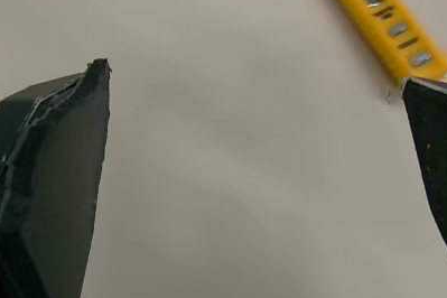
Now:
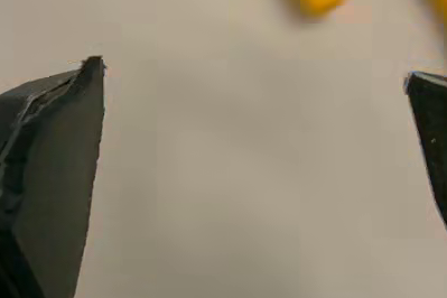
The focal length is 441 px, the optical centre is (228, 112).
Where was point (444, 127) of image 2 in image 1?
on the gripper
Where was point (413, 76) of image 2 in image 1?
on the gripper
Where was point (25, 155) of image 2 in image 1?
on the gripper
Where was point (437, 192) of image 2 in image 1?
on the gripper
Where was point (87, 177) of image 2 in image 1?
on the gripper
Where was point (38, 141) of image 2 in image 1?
on the gripper
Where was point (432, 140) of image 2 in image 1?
on the gripper
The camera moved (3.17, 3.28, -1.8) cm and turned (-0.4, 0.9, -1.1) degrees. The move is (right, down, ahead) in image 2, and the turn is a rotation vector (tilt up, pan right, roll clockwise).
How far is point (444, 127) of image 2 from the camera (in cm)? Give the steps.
Match in image 1: it moves with the camera, so can't triangulate
Depth by eye: about 8.4 cm
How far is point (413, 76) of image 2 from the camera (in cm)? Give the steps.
Match in image 1: it moves with the camera, so can't triangulate
Depth by eye: about 9.7 cm
